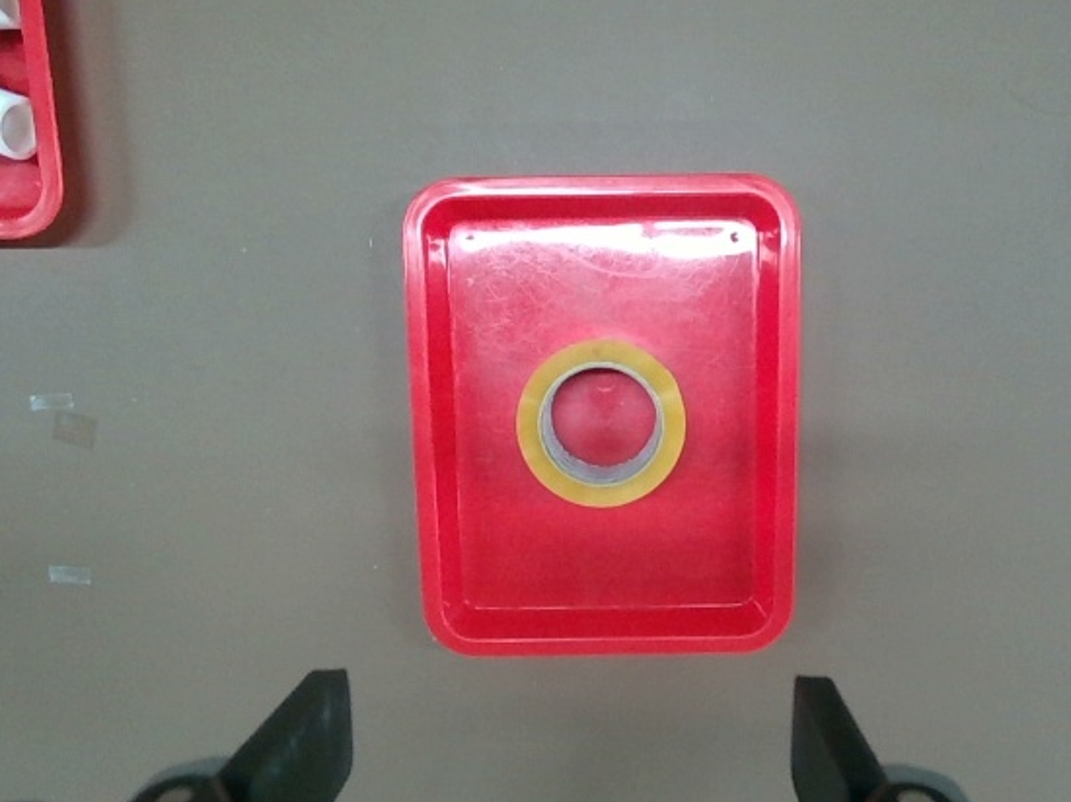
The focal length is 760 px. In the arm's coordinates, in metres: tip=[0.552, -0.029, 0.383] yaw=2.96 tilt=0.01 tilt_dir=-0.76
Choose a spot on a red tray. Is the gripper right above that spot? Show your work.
Red tray: pixel (604, 324)
Spot straight below the gripper: (612, 442)
Offset right in the picture ≈ -0.004 m
Offset up in the picture ≈ 0.085 m
Picture right, in the arm's axes = (cos(yaw), sin(yaw)) = (cos(2.96), sin(2.96)) = (-0.984, 0.181)
Picture up, in the arm's axes = (-sin(yaw), cos(yaw)) = (-0.181, -0.984)
Move = offset right · picture right + offset up · picture up = -0.004 · (-0.984, 0.181) + 0.085 · (-0.181, -0.984) = (-0.011, -0.084) m
New position = tip + move = (0.552, -0.029) + (-0.011, -0.084) = (0.541, -0.113) m
Distance to move = √((-0.011)² + (-0.084)²) = 0.085 m
Lined up (within 0.02 m)? 0.085 ≥ 0.02, so no
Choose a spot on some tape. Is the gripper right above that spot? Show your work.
Tape: pixel (581, 483)
Spot straight below the gripper: (612, 442)
Offset right in the picture ≈ -0.021 m
Offset up in the picture ≈ -0.021 m
Picture right, in the arm's axes = (cos(yaw), sin(yaw)) = (cos(2.96), sin(2.96)) = (-0.984, 0.181)
Picture up, in the arm's axes = (-sin(yaw), cos(yaw)) = (-0.181, -0.984)
Move = offset right · picture right + offset up · picture up = -0.021 · (-0.984, 0.181) + (-0.021) · (-0.181, -0.984) = (0.024, 0.017) m
New position = tip + move = (0.552, -0.029) + (0.024, 0.017) = (0.576, -0.012) m
Distance to move = √(0.024² + 0.017²) = 0.029 m
Lined up (within 0.02 m)? 0.029 ≥ 0.02, so no
